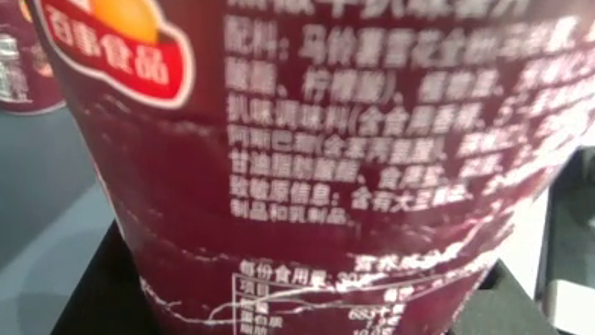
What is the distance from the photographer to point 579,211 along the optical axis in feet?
1.676

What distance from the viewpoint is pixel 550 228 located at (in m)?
0.509

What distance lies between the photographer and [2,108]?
31.7 cm

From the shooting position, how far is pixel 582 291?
0.440 meters

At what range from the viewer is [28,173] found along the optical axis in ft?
0.938

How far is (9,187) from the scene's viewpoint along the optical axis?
0.276 metres

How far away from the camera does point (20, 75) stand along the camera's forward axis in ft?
0.988

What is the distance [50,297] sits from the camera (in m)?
0.235

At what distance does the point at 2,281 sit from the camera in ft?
0.774

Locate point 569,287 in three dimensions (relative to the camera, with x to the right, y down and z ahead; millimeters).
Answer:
(226, 100, 444)
